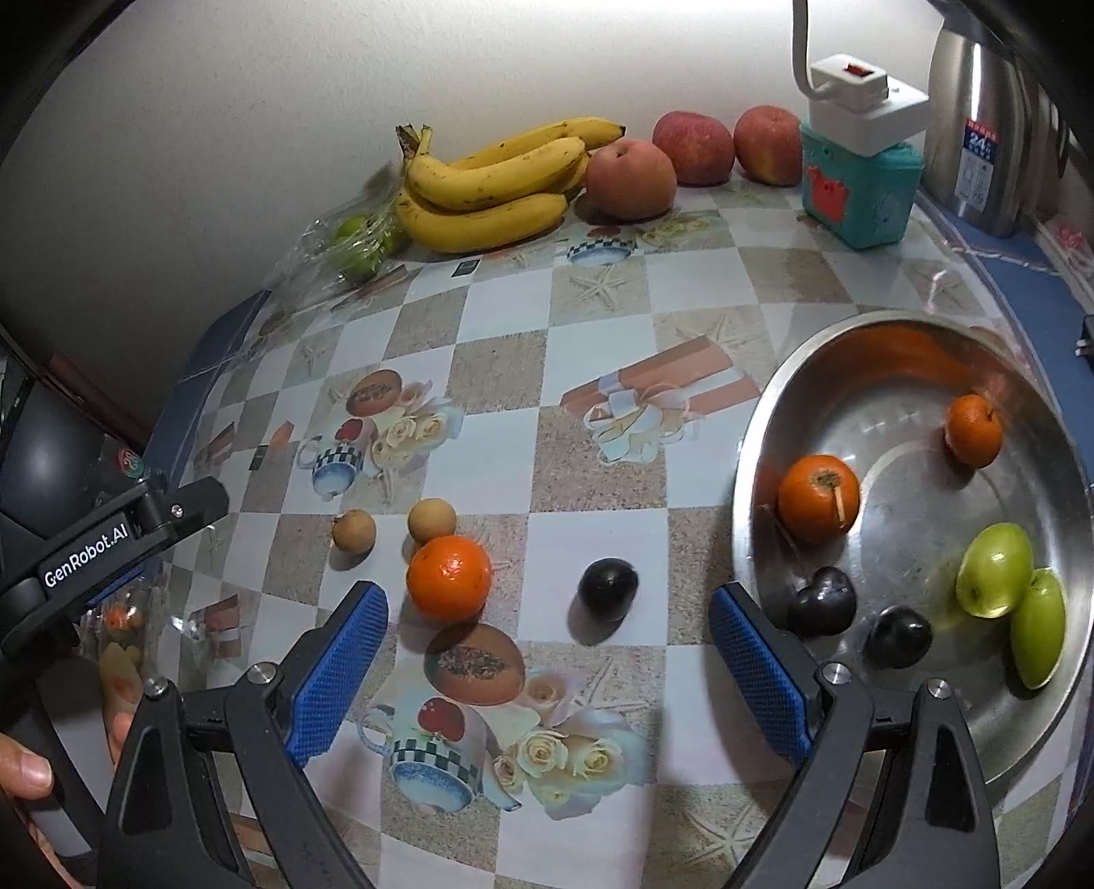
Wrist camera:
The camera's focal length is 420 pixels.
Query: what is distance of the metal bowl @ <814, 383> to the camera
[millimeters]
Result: 162 millimeters
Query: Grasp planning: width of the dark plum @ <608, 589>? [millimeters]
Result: 22 millimeters
